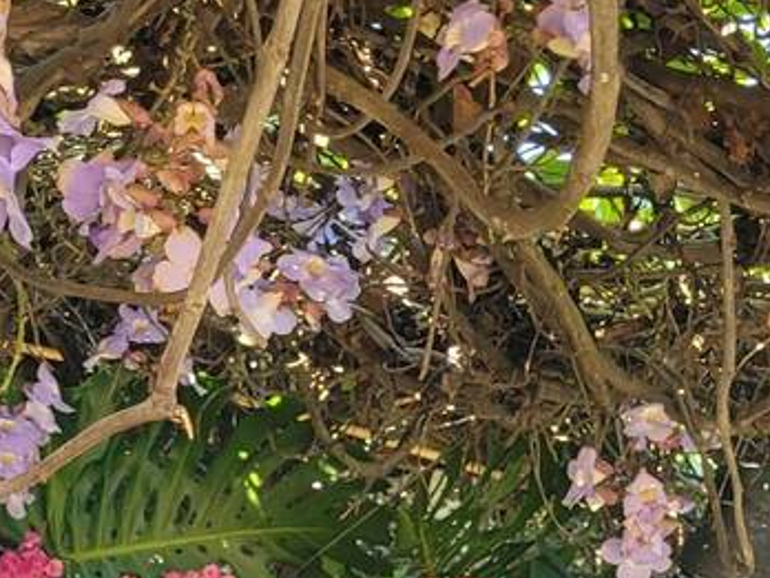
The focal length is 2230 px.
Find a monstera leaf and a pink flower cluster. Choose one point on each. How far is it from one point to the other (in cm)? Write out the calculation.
Monstera leaf: pixel (186, 528), depth ≈ 354.8 cm
Pink flower cluster: pixel (180, 209), depth ≈ 247.1 cm
Difference in the image plane ≈ 46.6 cm
Depth difference = 354.8 − 247.1 = 107.7 cm
Straight-line distance = √(difference in the image plane² + depth difference²) = √(46.6² + 107.7²) = 117.3 cm
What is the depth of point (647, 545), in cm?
316.9
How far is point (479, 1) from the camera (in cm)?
245.2
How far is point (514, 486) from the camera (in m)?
3.637
